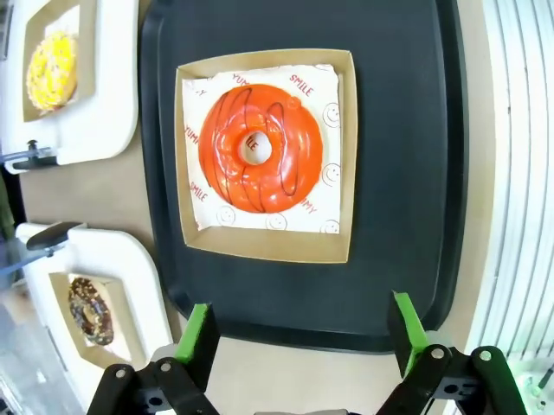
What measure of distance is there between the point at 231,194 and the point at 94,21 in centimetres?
25.8

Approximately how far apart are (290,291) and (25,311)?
44.9cm

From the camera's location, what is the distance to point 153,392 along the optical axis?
0.089 meters

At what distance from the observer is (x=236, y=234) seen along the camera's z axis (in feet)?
0.834

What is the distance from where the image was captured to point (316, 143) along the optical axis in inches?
8.13

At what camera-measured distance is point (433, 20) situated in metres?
0.186

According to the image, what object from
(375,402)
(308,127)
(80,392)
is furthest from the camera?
(80,392)

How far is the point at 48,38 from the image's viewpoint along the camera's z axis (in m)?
0.253

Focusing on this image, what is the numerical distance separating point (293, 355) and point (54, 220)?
34.9 centimetres

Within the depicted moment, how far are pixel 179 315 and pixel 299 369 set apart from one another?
0.138 m

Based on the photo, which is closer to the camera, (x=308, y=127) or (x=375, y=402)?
(x=308, y=127)

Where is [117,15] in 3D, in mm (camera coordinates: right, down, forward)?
(-166, -204, 250)

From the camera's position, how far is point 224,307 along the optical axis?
294mm

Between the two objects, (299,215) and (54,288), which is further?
(54,288)

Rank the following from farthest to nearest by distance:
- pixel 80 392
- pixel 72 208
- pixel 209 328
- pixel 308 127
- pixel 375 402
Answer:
pixel 80 392, pixel 72 208, pixel 375 402, pixel 308 127, pixel 209 328

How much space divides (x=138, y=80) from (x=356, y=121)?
7.68 inches

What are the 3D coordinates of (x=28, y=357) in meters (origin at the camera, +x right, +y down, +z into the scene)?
(-0.420, 0.246, 0.368)

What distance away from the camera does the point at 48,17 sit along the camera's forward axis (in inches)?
10.43

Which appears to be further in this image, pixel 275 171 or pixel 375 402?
pixel 375 402

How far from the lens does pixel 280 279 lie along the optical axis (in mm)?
270

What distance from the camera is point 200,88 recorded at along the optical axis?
0.229 meters

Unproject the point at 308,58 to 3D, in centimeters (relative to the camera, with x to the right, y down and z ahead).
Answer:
(2.2, -10.8, 20.1)

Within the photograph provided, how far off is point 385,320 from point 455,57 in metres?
0.221
